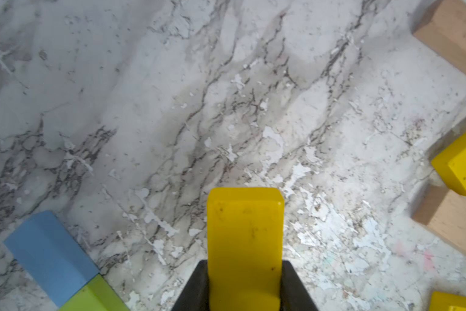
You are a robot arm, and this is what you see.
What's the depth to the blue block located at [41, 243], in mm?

145 millimetres

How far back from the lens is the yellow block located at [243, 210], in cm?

7.4 centimetres

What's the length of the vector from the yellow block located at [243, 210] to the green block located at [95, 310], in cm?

15.3 centimetres

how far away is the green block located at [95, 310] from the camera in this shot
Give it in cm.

14.6 centimetres

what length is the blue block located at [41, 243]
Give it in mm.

60 millimetres

